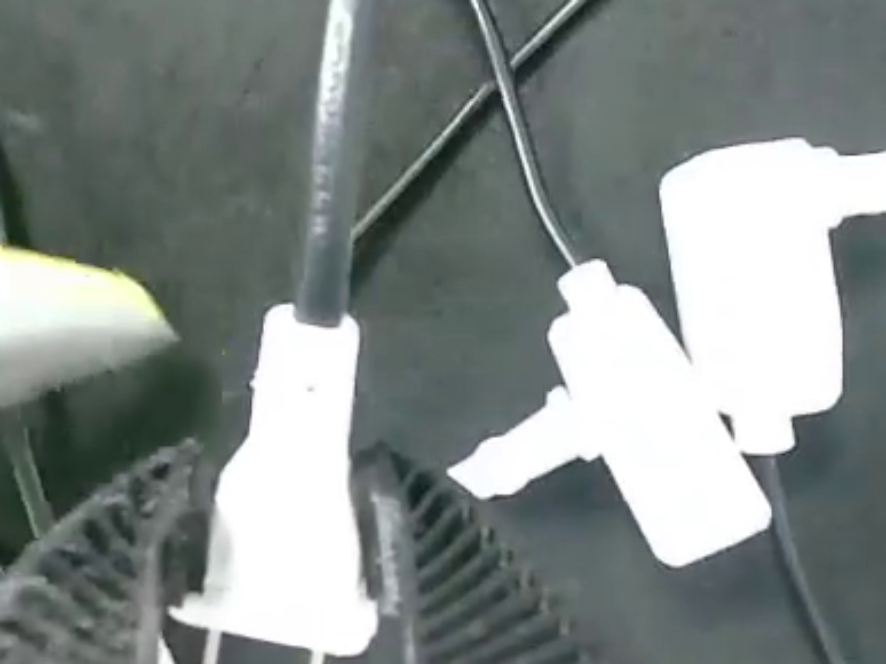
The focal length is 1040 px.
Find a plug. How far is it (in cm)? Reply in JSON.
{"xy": [630, 406], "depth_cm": 18.8}
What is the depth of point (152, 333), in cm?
19.4
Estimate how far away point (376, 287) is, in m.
0.218
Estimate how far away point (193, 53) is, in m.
0.225
